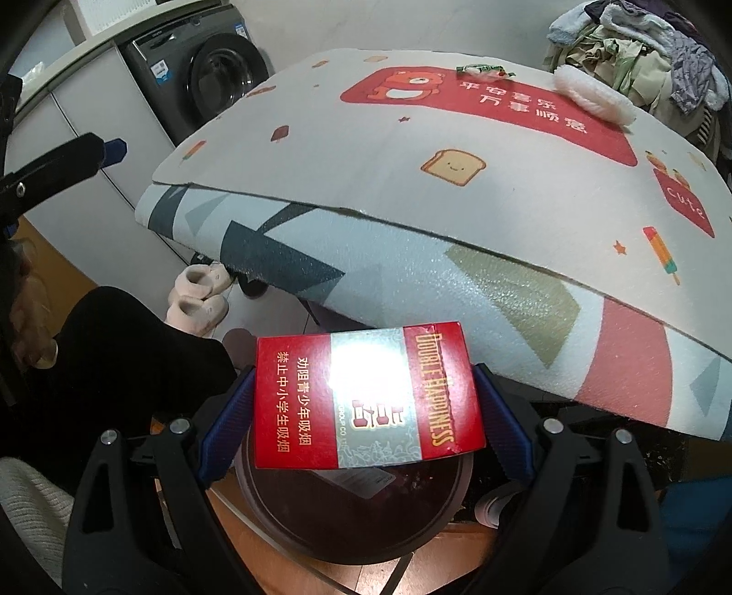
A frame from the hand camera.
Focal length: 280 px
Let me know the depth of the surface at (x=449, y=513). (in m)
0.199
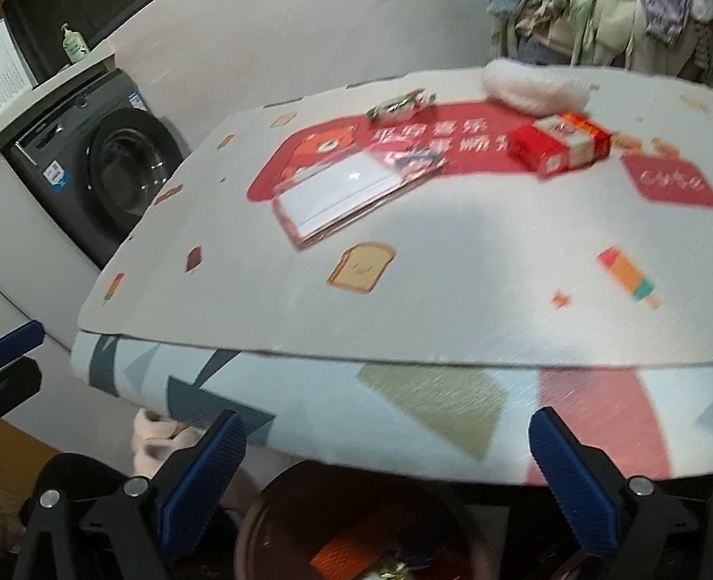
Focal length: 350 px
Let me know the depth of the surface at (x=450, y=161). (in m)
0.309
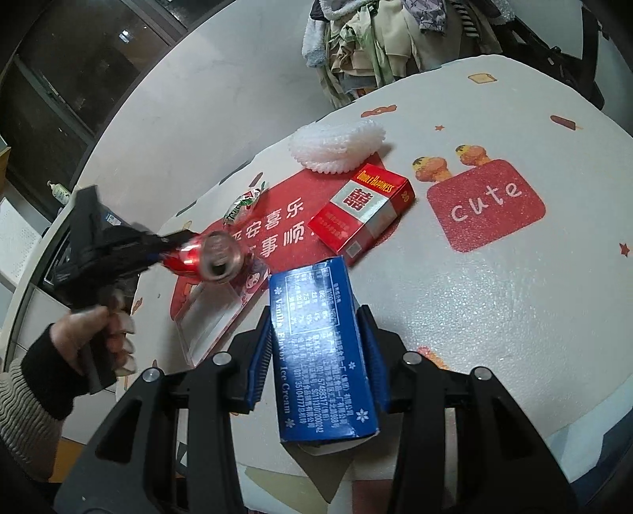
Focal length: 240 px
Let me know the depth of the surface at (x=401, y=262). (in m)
0.180
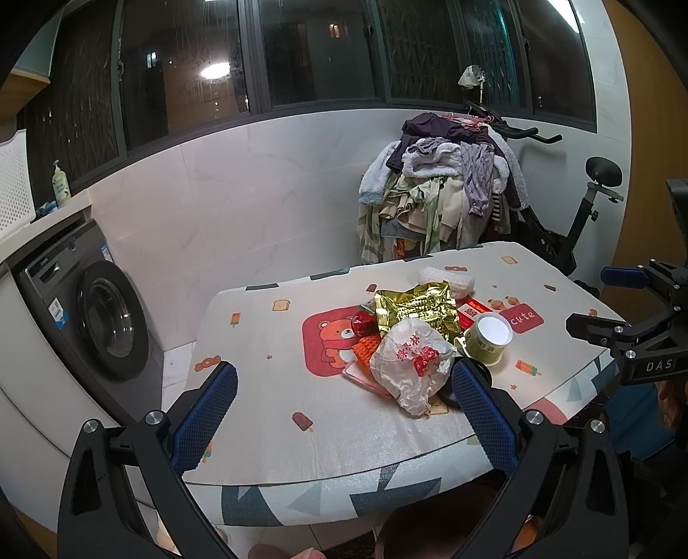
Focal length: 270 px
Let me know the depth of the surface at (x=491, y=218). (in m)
0.986
